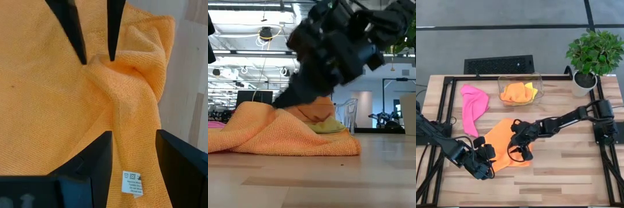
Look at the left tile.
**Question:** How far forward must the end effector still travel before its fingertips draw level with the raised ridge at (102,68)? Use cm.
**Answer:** Estimated 8.7 centimetres.

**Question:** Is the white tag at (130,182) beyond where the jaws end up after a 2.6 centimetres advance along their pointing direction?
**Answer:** yes

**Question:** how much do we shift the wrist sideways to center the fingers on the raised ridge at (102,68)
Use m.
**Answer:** That's 0.024 metres to the left.

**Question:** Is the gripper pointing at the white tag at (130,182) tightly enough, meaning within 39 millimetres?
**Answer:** no

